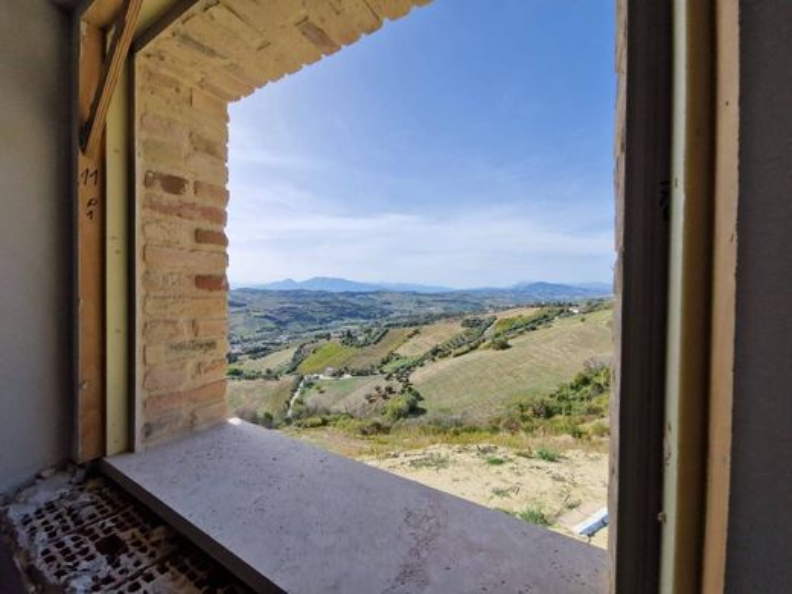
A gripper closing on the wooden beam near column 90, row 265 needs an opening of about 0.065 metres.
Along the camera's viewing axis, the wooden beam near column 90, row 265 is 1.146 metres out.
